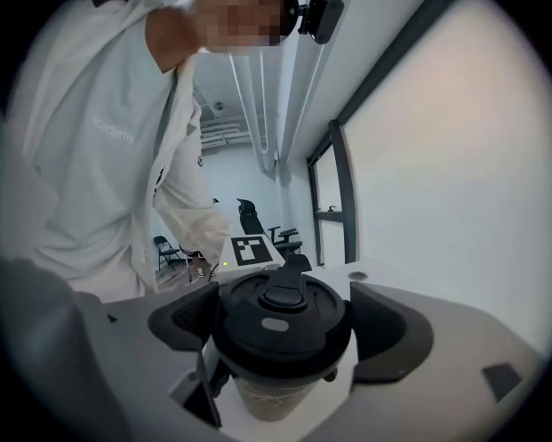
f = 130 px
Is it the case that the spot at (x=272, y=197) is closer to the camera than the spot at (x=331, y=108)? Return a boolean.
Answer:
false
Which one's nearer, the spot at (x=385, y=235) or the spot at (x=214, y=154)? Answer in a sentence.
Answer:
Looking at the spot at (x=385, y=235) and the spot at (x=214, y=154), what sits nearer the lens is the spot at (x=385, y=235).
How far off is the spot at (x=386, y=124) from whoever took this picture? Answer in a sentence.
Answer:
Relative to the camera, the spot at (x=386, y=124) sits at a depth of 1.8 feet.
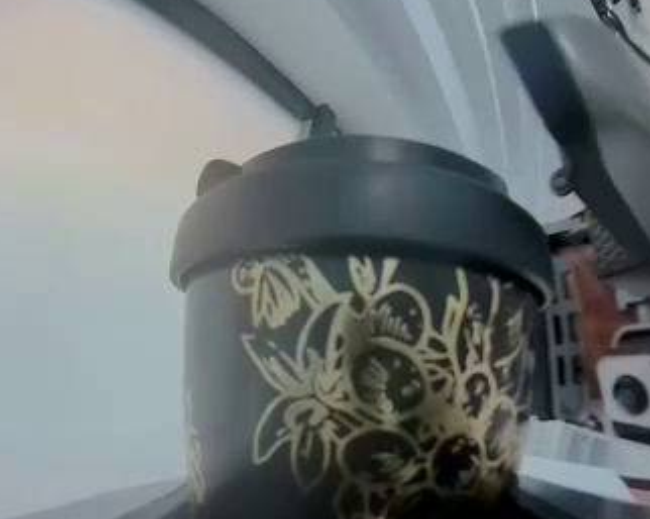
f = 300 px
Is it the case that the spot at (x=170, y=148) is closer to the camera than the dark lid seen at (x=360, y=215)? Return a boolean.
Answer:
false
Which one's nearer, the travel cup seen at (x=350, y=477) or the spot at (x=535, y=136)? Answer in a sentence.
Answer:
Looking at the travel cup seen at (x=350, y=477) and the spot at (x=535, y=136), what sits nearer the lens is the travel cup seen at (x=350, y=477).
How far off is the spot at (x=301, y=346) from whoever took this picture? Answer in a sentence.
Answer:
Relative to the camera, the spot at (x=301, y=346) sits at a depth of 0.2 feet.
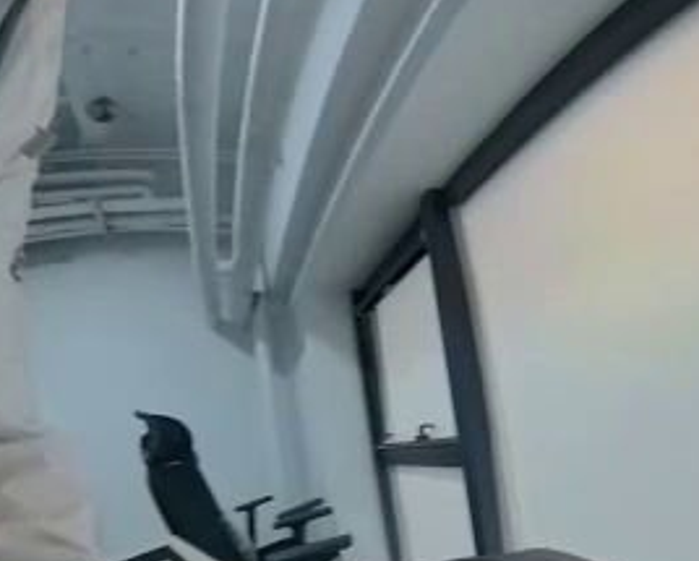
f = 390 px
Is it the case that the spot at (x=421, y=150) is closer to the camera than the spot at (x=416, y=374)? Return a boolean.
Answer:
true
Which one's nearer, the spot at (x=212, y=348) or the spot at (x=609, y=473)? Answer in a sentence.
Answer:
Looking at the spot at (x=212, y=348) and the spot at (x=609, y=473), what sits nearer the lens is the spot at (x=609, y=473).
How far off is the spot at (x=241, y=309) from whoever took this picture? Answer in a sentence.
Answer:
Relative to the camera, the spot at (x=241, y=309) sits at a depth of 7.8 feet.
